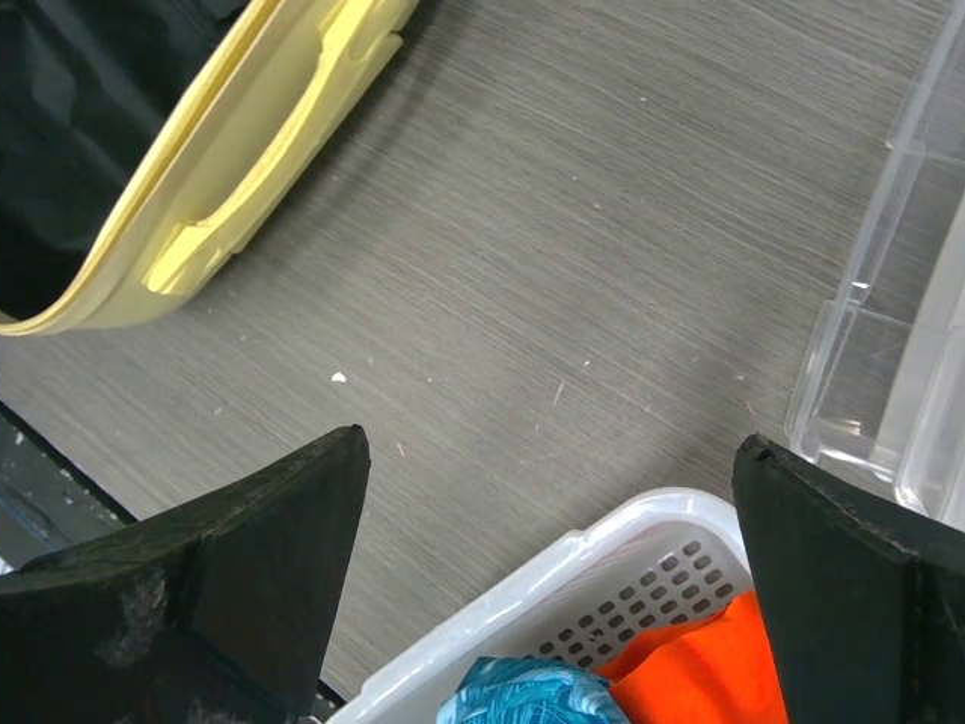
Q: If the two vertical halves of the frame changed places, would the part of the white perforated basket located at (646, 572) be found to the left of the centre line?
(A) no (B) yes
A: (B) yes
Q: Suppose a sheet of paper hides the photo's left half. Would most of the white perforated basket located at (646, 572) be hidden?
(A) no (B) yes
A: (A) no
